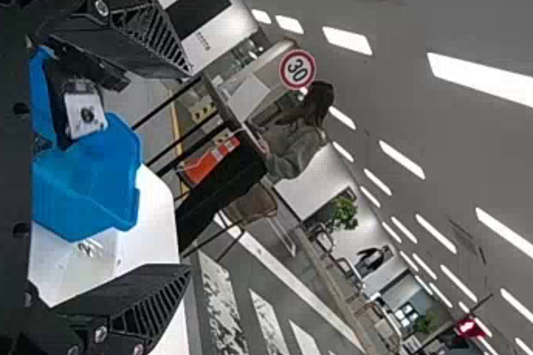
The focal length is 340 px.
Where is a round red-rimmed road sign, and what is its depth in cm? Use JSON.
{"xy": [298, 67], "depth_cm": 384.9}
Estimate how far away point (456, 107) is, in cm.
334.8
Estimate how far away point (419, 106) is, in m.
3.941
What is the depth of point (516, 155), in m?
3.002
